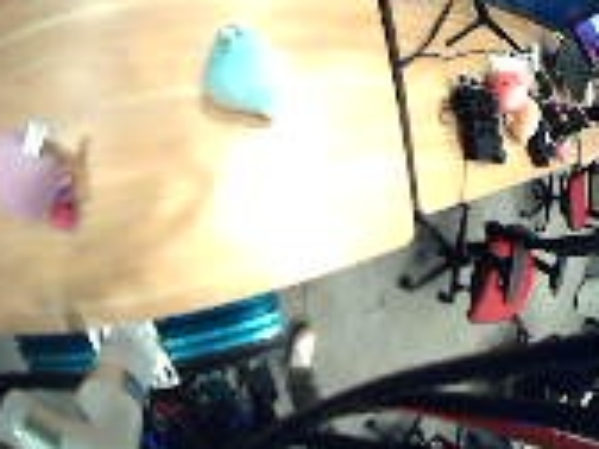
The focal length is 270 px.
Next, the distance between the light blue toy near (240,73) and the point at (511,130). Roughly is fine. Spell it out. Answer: seventy-nine centimetres
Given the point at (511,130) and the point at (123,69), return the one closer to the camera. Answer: the point at (123,69)
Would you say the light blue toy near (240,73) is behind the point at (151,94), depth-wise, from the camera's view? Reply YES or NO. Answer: NO
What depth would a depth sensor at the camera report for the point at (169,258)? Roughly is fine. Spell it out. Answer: thirty-nine centimetres
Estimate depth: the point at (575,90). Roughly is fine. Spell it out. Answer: sixty-seven centimetres
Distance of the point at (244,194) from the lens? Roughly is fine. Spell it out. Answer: forty-one centimetres
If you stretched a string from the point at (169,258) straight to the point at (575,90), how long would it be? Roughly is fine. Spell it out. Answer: one hundred fifty-five centimetres
